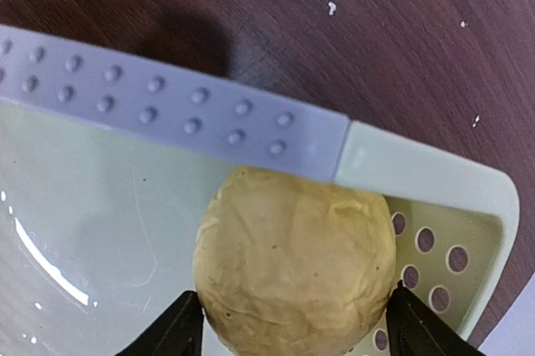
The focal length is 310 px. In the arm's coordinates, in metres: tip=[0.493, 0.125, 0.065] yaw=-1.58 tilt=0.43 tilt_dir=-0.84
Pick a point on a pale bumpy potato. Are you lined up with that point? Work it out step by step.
Pale bumpy potato: at (296, 267)
Going straight down, the gripper lands at: (296, 307)
Error right in the image ~ -0.004 m
Error up in the image ~ 0.025 m
Image right, in the arm's axes = (cos(yaw), sin(yaw)) = (cos(-1.58), sin(-1.58)) = (-0.009, -1.000)
Image up, in the arm's axes = (-sin(yaw), cos(yaw)) = (1.000, -0.009)
Move = error right * image right + error up * image up = -0.004 * (-0.009, -1.000) + 0.025 * (1.000, -0.009) = (0.025, 0.004) m
New position = tip + move = (0.493, 0.125) + (0.025, 0.004) = (0.518, 0.129) m
Distance to move = sqrt(0.025**2 + 0.004**2) = 0.025 m
Lined up (within 0.02 m)? 0.025 >= 0.02, so no
